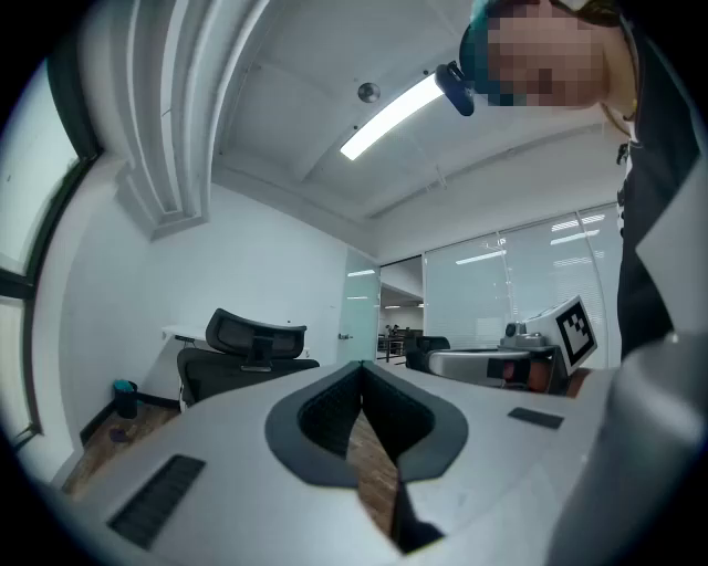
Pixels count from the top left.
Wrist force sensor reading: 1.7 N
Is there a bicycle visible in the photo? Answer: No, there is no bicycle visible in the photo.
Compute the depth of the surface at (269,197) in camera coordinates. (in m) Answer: about 2.20 m
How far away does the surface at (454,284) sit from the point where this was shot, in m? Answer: about 2.13 m
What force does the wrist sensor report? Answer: 1.7 N
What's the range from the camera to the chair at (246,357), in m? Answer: about 0.45 m
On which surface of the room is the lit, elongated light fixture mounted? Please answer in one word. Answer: Ceiling
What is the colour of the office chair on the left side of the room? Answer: Black
